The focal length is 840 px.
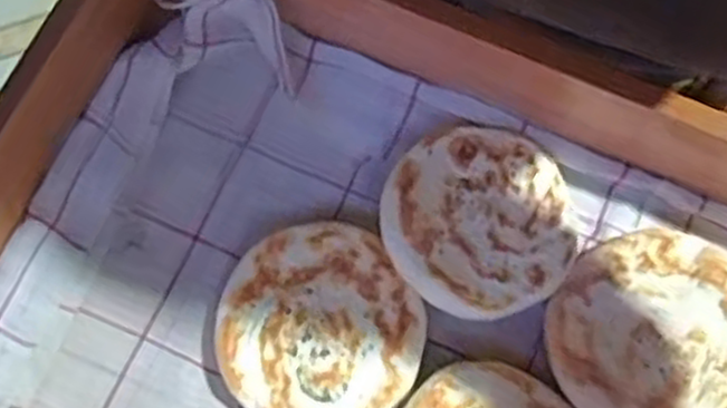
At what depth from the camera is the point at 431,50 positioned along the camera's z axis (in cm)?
54.8

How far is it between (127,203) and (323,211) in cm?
12.5

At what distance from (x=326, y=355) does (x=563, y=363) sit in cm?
13.8

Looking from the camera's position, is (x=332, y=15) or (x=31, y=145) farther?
(x=332, y=15)

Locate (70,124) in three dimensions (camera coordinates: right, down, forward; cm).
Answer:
(-18.7, -5.1, 52.7)

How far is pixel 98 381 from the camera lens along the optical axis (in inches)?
19.98

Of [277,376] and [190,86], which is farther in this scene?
[190,86]

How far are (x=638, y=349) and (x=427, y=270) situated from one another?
12.9cm

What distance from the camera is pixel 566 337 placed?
1.648 ft

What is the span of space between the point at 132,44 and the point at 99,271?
151 mm

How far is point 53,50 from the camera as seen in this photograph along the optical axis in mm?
472

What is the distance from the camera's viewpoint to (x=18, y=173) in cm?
48.9

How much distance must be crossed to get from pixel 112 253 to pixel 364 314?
164 mm

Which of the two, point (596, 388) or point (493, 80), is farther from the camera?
point (493, 80)

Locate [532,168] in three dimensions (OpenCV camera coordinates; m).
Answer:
(0.104, -0.022, 0.528)

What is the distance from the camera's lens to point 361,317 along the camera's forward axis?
0.504 metres

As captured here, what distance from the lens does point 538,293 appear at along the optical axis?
0.503m

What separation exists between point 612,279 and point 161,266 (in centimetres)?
27.8

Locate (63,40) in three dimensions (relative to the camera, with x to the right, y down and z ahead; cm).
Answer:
(-17.5, -9.5, 47.7)

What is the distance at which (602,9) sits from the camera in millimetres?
278

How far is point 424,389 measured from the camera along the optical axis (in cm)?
48.2
